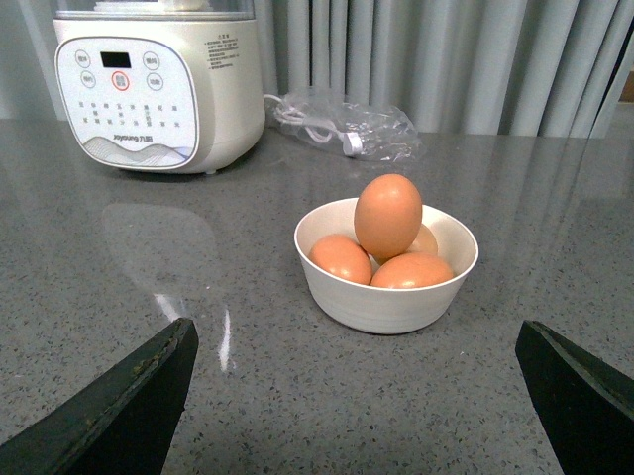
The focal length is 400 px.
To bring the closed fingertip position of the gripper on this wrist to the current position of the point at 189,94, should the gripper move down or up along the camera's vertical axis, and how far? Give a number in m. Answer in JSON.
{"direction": "up", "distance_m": 0.170}

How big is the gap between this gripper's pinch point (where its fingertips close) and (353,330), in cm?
15.7

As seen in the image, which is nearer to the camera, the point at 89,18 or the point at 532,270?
the point at 532,270

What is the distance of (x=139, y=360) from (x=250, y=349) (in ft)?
0.532

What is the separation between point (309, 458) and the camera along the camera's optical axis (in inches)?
7.10

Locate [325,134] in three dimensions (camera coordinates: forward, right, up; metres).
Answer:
(0.576, 0.011, 0.159)

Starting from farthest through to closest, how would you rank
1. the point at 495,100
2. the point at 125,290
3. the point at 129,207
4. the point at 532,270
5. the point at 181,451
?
1. the point at 495,100
2. the point at 129,207
3. the point at 532,270
4. the point at 125,290
5. the point at 181,451

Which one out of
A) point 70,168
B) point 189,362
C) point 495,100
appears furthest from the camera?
point 495,100

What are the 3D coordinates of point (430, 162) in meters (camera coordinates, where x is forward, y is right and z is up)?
(0.534, 0.153, 0.108)

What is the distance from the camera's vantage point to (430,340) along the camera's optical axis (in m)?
0.245

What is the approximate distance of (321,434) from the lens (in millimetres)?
190

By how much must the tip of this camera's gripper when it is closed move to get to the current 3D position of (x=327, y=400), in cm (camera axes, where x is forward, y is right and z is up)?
(10.7, -0.3, -6.1)

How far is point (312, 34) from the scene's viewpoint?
1.977 ft

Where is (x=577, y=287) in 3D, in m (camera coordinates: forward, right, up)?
(0.294, 0.195, -0.034)

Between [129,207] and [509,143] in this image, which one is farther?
[509,143]

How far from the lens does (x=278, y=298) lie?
0.280 m

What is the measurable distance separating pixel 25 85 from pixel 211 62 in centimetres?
51.9

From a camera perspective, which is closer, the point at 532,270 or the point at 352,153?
the point at 532,270

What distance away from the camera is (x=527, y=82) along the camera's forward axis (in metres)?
0.623

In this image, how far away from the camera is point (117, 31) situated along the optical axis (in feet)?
1.216

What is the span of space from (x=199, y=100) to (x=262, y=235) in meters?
0.160

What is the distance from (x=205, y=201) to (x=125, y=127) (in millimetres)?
116

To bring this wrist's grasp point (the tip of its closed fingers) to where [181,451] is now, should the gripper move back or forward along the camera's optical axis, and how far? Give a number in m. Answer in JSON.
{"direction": "forward", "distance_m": 0.082}

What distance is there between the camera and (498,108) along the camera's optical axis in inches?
25.40

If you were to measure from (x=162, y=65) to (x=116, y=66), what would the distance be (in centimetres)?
4.9

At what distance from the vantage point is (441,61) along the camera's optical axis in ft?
1.996
